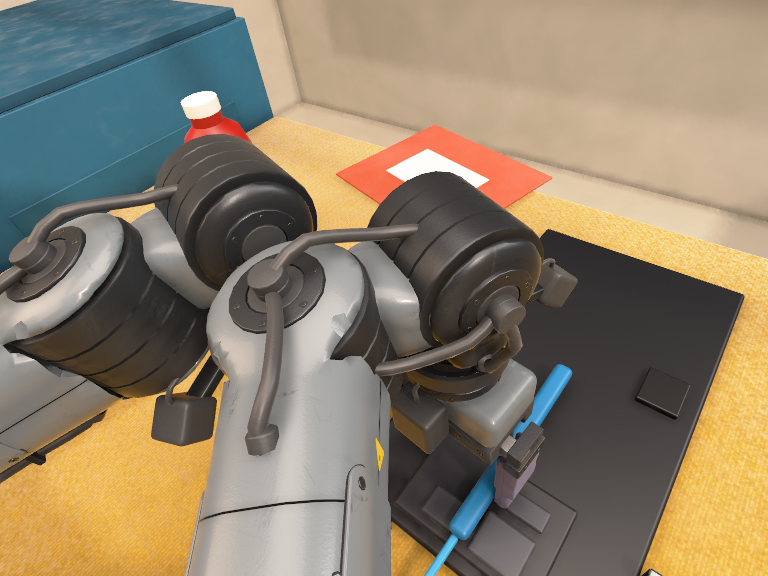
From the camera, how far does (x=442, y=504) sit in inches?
14.03

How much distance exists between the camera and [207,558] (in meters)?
0.127

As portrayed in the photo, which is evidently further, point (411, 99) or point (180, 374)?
point (411, 99)

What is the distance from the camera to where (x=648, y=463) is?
0.372 meters

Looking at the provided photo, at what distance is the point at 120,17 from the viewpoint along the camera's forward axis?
860mm

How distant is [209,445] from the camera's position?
43.7 cm

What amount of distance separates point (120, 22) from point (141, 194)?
2.753 ft

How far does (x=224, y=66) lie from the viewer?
0.833m

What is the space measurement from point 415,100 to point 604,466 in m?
2.167

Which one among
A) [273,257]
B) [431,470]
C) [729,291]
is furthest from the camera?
[729,291]

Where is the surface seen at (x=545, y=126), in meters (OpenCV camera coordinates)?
(0.678, -0.678, 1.914)

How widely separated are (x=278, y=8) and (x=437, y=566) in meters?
2.790

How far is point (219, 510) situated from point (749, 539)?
1.287 feet

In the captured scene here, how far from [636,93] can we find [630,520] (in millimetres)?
1702

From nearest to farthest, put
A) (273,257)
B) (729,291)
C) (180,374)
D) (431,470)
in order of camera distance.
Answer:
1. (273,257)
2. (180,374)
3. (431,470)
4. (729,291)

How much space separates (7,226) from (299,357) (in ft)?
2.407

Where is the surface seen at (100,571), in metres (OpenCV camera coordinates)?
(-0.230, 0.230, 0.370)

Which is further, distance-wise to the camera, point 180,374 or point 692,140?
point 692,140

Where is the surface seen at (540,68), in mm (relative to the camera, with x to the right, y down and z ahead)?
(611, -857, 1779)

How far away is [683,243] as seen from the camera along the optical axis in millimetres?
553

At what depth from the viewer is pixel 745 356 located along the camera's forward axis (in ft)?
1.436

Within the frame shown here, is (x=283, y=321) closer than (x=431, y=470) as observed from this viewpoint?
Yes

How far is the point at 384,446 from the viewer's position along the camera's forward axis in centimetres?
18.1
